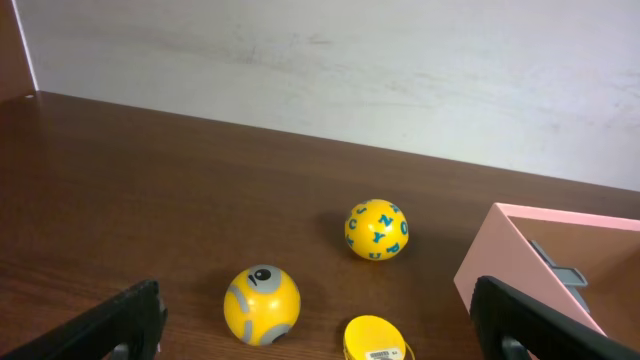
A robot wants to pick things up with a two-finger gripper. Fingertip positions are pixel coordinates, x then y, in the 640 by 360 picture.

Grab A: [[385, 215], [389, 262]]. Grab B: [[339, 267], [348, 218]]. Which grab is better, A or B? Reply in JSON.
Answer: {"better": "A", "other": "slips"}

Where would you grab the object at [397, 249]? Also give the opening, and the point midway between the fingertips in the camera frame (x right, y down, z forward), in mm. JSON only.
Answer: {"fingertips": [[335, 234], [414, 234]], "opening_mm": 88, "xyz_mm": [57, 56, 340]}

